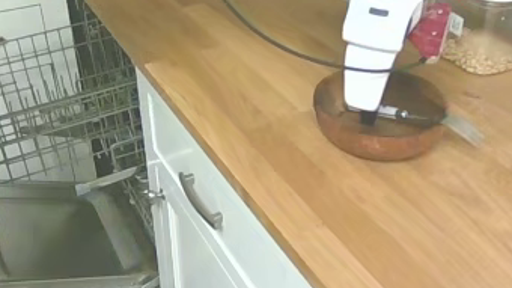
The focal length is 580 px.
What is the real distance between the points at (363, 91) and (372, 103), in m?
0.017
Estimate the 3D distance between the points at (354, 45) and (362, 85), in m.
0.043
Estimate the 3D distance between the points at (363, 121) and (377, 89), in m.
0.145
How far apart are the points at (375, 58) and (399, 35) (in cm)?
3.5
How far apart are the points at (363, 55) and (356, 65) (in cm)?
1.4
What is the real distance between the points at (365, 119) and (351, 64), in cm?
15.7
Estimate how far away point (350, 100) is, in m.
0.645
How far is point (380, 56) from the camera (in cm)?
61.2
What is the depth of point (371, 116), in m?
0.748
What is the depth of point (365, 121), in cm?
76.0
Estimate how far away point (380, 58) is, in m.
0.612
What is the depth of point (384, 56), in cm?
61.1
